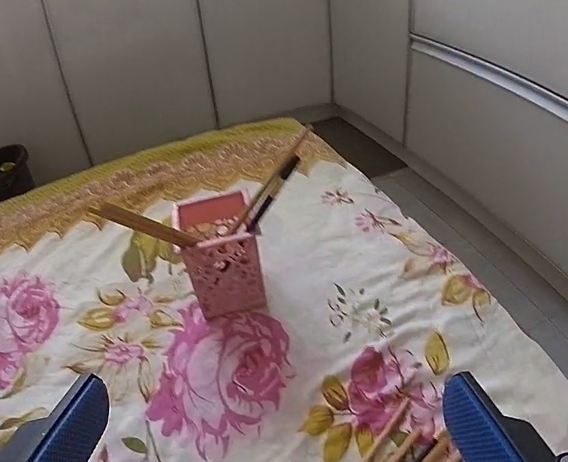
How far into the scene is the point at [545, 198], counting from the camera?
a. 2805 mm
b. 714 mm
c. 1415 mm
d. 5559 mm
b.

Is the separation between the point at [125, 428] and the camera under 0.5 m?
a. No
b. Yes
b.

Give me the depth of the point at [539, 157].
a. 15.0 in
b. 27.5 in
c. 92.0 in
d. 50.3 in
b.

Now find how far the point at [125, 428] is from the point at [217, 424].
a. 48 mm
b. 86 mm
b.

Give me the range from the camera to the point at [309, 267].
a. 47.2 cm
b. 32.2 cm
a.

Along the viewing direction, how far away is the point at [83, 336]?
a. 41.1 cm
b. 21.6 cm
a.

